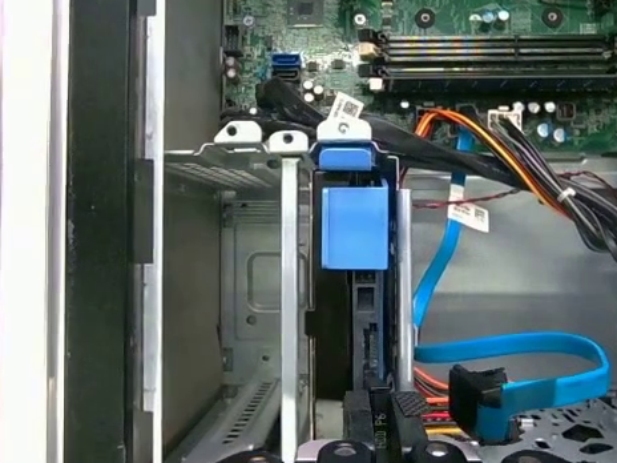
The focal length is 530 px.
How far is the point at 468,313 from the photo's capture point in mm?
318

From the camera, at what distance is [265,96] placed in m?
0.272

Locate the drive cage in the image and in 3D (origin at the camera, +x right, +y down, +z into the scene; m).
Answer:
[258, 288], at (-0.030, 0.034, 0.327)

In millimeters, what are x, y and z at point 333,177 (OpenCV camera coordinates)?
(8, -18, 171)

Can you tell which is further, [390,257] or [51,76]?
[51,76]

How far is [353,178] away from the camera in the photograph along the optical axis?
17.1 centimetres

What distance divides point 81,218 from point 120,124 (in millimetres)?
30

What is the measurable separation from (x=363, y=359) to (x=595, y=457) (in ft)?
0.479

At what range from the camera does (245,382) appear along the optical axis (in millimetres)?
322

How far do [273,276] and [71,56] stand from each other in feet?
0.626

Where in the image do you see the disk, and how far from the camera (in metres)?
[359, 326], 0.172 metres

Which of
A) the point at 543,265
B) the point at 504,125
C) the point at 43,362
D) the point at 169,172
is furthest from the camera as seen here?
the point at 43,362

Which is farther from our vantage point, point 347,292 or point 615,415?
point 615,415

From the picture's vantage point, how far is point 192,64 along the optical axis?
246mm

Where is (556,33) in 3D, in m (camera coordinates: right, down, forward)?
(0.145, -0.116, 0.294)

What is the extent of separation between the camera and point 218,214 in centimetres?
32.1

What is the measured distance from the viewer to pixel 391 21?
0.305 metres

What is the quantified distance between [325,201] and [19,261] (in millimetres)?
263

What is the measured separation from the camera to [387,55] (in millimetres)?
297
